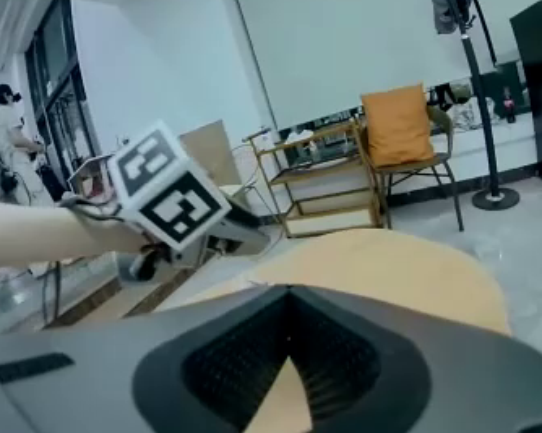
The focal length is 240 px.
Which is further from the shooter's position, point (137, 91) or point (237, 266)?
point (137, 91)

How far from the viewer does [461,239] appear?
1.058 meters

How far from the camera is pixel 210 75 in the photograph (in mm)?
1824

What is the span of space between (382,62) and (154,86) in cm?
211.7

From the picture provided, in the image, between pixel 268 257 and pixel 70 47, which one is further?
pixel 70 47

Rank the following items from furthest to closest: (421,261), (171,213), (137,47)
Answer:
(137,47)
(421,261)
(171,213)

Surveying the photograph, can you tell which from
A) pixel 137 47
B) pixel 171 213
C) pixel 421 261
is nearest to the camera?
pixel 171 213

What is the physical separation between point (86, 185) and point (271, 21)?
8.109ft

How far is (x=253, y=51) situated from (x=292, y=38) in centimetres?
36.6

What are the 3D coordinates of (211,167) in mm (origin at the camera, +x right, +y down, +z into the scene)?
(-541, -428, 2175)

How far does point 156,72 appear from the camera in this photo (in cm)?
204.6

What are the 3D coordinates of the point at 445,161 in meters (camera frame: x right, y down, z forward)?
(0.880, -0.246, 1.048)

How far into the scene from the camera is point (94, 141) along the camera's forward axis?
3269 mm

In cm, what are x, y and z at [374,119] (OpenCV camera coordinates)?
(62.8, -57.5, 133.1)

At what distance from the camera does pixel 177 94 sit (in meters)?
2.046

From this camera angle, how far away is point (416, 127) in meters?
1.230

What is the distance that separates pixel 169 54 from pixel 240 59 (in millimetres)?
813

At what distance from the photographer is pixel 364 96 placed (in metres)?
1.376

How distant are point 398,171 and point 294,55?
1.232m

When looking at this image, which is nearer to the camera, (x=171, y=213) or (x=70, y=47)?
(x=171, y=213)

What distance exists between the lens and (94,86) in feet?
8.414

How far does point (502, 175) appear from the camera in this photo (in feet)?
4.093

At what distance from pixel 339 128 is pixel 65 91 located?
4880mm
